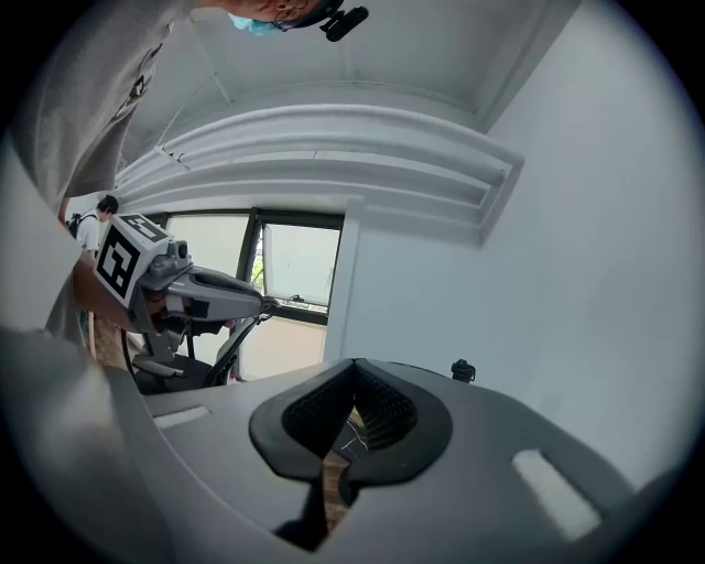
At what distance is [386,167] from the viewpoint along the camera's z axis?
1007 mm

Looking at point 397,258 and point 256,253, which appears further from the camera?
point 256,253

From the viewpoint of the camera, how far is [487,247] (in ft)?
3.22

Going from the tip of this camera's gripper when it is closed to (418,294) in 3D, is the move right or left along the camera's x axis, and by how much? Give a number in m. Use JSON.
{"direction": "right", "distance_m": 0.430}

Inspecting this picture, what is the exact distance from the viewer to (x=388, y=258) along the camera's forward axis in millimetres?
1094

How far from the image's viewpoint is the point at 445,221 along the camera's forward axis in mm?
1100

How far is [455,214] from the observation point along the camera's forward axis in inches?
43.43

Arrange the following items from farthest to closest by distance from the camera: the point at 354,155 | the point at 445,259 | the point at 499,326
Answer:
the point at 445,259, the point at 354,155, the point at 499,326

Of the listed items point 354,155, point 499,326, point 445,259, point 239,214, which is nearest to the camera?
point 499,326

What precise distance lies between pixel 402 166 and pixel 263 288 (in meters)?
1.70

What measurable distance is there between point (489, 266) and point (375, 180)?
1013 millimetres

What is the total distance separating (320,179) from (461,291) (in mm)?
1303

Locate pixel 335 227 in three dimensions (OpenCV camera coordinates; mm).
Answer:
(-162, -436, 1357)

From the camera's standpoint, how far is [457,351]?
101.3 cm

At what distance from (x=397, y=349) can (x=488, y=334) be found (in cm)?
60.2

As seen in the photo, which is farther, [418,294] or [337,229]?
[337,229]

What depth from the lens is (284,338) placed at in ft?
4.53

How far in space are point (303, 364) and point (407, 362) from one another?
898 mm

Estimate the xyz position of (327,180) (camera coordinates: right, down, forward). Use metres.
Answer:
(-0.199, -0.732, 1.113)

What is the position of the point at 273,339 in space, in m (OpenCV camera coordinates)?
(-0.740, 0.556, 1.383)

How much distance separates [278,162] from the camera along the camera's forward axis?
1014 millimetres

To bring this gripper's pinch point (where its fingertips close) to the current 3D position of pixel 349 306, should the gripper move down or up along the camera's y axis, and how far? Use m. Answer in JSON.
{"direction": "down", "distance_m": 0.129}

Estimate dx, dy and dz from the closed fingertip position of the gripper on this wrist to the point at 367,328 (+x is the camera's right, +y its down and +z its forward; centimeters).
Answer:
(9.1, 27.5, 95.8)

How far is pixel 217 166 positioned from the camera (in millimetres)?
1015

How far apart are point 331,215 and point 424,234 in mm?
771

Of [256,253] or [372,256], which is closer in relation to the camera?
[372,256]

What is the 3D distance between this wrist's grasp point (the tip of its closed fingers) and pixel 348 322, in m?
0.99
